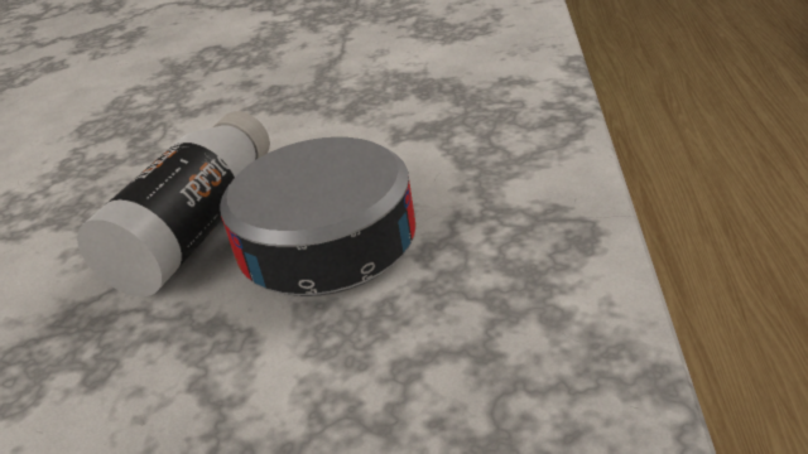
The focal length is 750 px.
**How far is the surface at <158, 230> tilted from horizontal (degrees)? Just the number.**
59

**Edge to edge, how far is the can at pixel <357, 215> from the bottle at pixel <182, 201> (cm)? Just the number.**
0.8

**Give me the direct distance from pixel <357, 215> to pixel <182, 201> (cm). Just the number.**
8.6

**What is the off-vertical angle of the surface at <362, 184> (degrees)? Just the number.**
90

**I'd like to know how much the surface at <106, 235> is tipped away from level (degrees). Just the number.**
90

